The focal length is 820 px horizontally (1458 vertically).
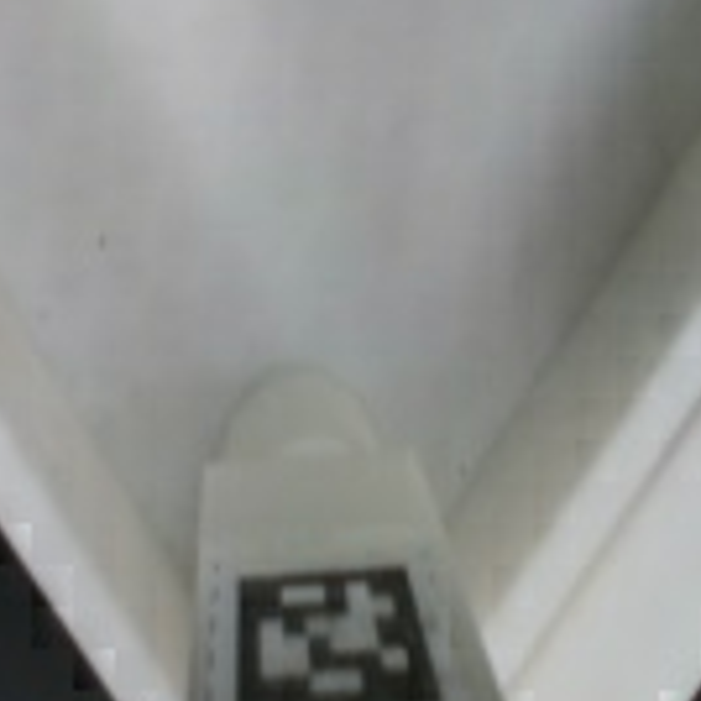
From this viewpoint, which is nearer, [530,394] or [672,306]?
[672,306]

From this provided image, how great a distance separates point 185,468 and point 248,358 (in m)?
0.02

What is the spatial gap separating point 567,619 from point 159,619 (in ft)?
0.21

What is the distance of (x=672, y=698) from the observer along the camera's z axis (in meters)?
0.13

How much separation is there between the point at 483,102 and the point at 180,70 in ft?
0.17

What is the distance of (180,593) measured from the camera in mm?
142

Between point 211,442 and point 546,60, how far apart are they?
6.7 centimetres

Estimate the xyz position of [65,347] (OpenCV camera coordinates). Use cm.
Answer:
(-4.8, 0.0, 13.6)

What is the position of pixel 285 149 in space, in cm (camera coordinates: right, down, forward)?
(-1.1, -1.9, 13.7)

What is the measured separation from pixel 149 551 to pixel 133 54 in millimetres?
46

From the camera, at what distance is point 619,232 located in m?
0.15

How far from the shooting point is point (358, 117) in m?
0.14

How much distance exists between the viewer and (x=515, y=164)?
0.14 metres

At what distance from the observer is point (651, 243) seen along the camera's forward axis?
143mm

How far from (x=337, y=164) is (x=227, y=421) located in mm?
31

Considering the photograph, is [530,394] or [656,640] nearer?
[656,640]

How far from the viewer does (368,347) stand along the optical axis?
14.4cm

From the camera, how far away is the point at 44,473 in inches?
4.55

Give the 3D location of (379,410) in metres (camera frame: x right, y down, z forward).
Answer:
(0.005, 0.006, 0.146)

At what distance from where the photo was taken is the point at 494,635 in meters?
0.13
